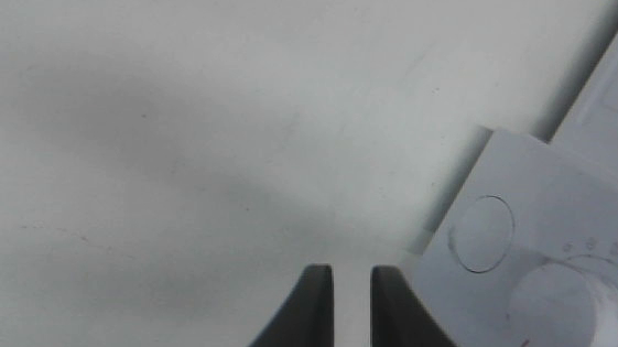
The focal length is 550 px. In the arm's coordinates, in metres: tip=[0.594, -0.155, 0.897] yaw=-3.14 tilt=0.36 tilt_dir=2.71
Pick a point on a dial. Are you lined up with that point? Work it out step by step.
Dial: pixel (566, 322)
Spot straight below the gripper: (243, 86)
Error right in the image ~ 0.082 m
Error up in the image ~ -0.046 m
Image right, in the arm's axes = (cos(yaw), sin(yaw)) = (cos(-3.14), sin(-3.14)) = (-1.000, -0.002)
Image up, in the arm's axes = (-sin(yaw), cos(yaw)) = (0.002, -1.000)
Move = error right * image right + error up * image up = 0.082 * (-1.000, -0.002) + (-0.046) * (0.002, -1.000) = (-0.082, 0.046) m
New position = tip + move = (0.594, -0.155) + (-0.082, 0.046) = (0.512, -0.109) m
Length of the move = sqrt((-0.082)**2 + 0.046**2) = 0.094 m
Lined up (within 0.02 m)? 0.094 >= 0.02, so no
